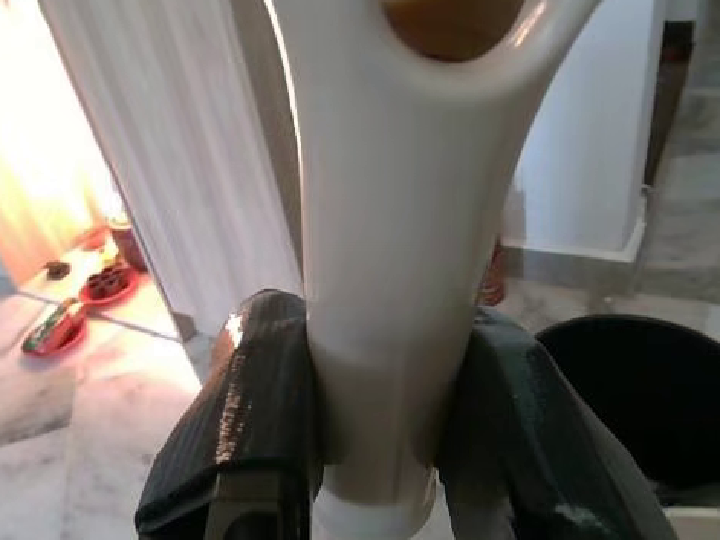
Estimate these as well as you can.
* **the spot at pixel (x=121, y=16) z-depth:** 904 mm
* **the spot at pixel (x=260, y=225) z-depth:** 1021 mm
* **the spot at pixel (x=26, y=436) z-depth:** 1228 mm
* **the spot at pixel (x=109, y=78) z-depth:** 997 mm
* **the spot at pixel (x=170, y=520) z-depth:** 64 mm
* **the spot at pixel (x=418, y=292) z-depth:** 68 mm
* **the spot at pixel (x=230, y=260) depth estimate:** 1121 mm
